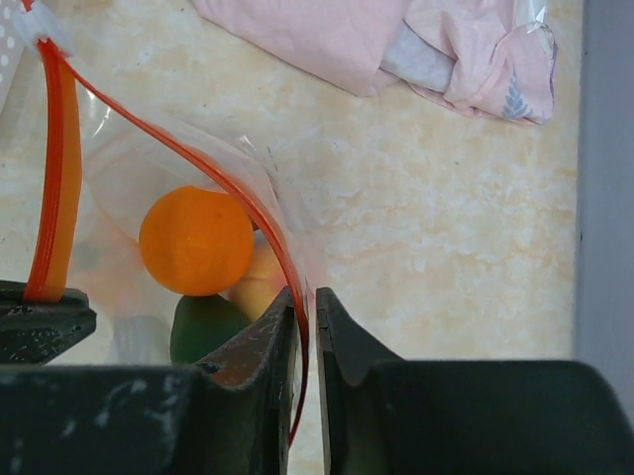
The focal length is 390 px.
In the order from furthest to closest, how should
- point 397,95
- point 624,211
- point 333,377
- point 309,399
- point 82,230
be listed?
point 624,211, point 397,95, point 309,399, point 82,230, point 333,377

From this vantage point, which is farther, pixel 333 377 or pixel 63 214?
pixel 63 214

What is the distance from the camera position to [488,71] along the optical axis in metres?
0.373

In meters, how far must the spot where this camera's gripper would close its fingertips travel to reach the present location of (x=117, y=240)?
0.251

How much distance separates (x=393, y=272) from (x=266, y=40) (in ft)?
0.833

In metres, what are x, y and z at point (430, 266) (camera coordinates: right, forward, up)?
(0.120, 0.411, -0.028)

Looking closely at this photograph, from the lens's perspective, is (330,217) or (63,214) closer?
(63,214)

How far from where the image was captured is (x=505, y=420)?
31mm

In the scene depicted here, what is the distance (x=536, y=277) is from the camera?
447mm

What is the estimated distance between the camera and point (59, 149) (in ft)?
0.371

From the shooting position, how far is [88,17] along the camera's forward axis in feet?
1.095

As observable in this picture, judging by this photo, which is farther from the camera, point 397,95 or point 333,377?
point 397,95

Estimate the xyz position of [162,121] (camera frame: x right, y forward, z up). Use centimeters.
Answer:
(-13.8, 34.5, 10.7)

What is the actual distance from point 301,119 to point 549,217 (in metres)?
0.313

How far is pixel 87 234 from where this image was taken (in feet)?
1.070

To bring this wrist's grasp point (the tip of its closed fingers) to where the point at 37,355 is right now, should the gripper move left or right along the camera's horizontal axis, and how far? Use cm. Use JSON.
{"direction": "left", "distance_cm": 8.4}

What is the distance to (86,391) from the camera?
1.28 inches

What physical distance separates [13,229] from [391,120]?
0.358 m

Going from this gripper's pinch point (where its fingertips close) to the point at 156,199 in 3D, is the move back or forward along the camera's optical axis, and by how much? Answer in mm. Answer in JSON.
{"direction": "forward", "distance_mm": 194}

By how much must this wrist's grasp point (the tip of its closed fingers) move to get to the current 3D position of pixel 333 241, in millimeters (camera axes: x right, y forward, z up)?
(20, 235, 19)

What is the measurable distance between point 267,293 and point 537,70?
1.246ft

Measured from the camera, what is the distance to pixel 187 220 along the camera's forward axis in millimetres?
254

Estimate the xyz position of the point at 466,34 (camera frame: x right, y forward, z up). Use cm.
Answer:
(13.7, 35.3, 19.0)

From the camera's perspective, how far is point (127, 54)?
1.117 feet

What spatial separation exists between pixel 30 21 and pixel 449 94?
365mm

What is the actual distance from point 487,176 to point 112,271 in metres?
0.395

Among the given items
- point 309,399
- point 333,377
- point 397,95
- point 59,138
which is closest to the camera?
point 333,377
